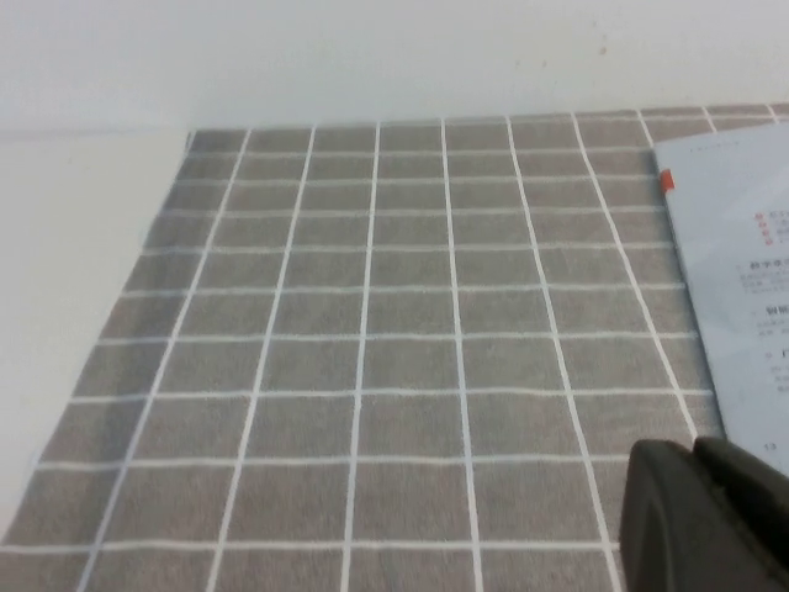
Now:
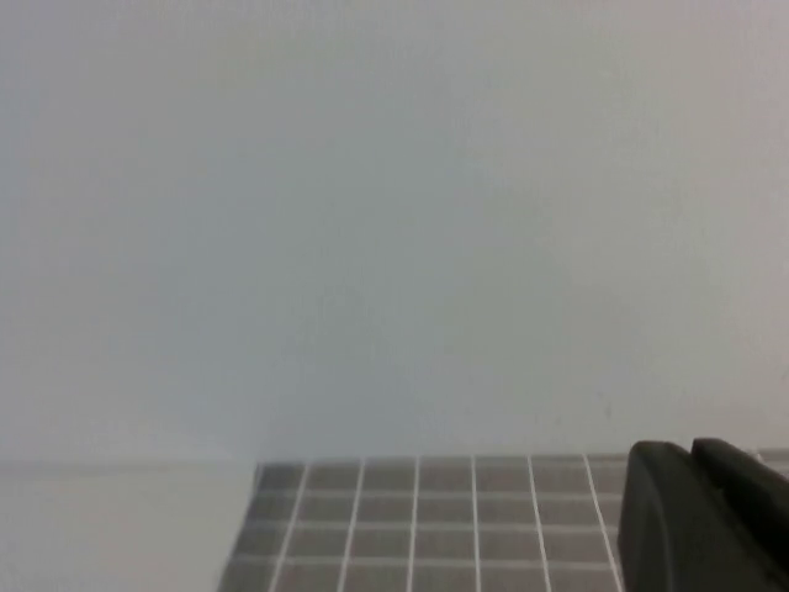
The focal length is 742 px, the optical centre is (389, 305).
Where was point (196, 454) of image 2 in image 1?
[110, 110]
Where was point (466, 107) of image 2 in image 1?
out of view
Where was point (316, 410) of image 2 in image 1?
[252, 46]
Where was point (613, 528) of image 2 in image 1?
[605, 174]
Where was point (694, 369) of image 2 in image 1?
out of view
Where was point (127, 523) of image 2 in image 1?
[32, 184]
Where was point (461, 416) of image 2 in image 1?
[431, 53]
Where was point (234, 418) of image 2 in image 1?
[152, 59]
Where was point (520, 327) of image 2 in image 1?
out of view
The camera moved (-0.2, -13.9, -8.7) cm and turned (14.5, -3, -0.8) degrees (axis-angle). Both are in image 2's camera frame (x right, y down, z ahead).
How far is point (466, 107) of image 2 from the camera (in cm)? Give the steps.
Match in image 1: out of view, so can't triangulate
Estimated depth: about 53.7 cm
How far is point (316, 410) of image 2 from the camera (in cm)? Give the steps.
Match in image 1: (252, 46)
Lens distortion: small
Without the rotation = (252, 46) rotated by (-14.5, 3, 0.8) degrees = (300, 243)
Parallax in y = 243 - 410 = -167 px
Pixels from centre = 243 - 305 = -62 px
Depth = (focal length * move down - pixels from centre * move ahead) / parallax = (742 * (-13.9) - (-62) * (-8.7)) / (-167) = (-10313.8 - 539.4) / (-167) = -10853.2 / (-167) = 65.0 cm
